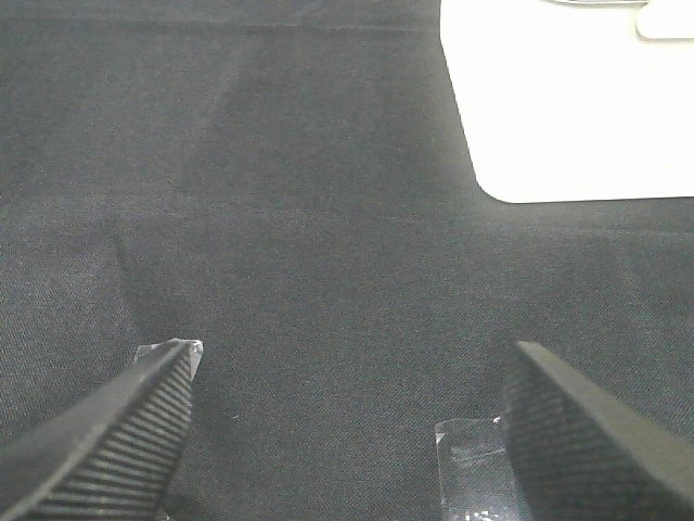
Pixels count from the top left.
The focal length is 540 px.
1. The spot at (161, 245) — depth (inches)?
About 17.5 inches
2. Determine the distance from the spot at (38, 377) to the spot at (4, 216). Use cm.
About 16.9 centimetres
